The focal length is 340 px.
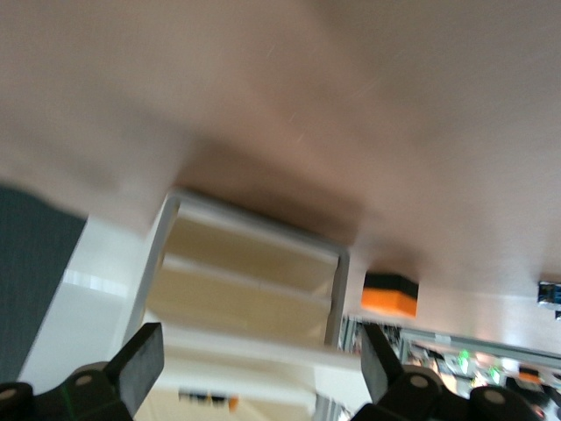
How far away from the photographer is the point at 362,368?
149mm

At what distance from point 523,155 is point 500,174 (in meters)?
0.029

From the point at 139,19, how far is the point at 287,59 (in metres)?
0.087

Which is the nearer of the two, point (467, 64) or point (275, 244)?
point (467, 64)

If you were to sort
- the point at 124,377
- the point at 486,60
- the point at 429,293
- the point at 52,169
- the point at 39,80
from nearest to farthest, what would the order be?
the point at 124,377, the point at 486,60, the point at 39,80, the point at 52,169, the point at 429,293

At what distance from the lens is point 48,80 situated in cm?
27.5

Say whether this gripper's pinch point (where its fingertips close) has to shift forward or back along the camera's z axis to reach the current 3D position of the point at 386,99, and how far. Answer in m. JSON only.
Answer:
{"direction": "forward", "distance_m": 0.038}

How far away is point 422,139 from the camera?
230 mm

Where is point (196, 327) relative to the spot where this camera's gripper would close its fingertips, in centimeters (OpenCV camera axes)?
(-6.9, 4.2, 14.7)

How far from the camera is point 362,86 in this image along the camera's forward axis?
0.650ft

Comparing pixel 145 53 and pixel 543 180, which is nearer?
pixel 145 53

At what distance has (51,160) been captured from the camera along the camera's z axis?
473mm

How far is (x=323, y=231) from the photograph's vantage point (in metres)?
0.476

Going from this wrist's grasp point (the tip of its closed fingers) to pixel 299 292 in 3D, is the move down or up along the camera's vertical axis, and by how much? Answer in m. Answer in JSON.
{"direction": "down", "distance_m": 0.049}

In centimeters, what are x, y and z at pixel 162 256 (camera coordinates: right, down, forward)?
(-14.5, 5.1, 40.8)

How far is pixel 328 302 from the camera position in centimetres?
50.3

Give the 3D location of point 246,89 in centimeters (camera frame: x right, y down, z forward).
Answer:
(-2.4, -8.3, 22.5)

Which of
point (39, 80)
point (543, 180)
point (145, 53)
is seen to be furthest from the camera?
point (39, 80)

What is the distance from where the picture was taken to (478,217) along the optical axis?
32.1cm

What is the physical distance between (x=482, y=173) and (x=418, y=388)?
20.1 centimetres

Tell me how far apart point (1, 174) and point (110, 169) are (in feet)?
1.095

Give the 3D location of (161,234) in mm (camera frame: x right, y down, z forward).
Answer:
(-144, 24, 402)

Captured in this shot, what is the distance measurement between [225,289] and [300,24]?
1.135ft

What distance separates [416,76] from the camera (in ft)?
0.595

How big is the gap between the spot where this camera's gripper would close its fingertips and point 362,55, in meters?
0.155

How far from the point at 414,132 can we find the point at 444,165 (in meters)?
0.046

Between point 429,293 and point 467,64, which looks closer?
point 467,64
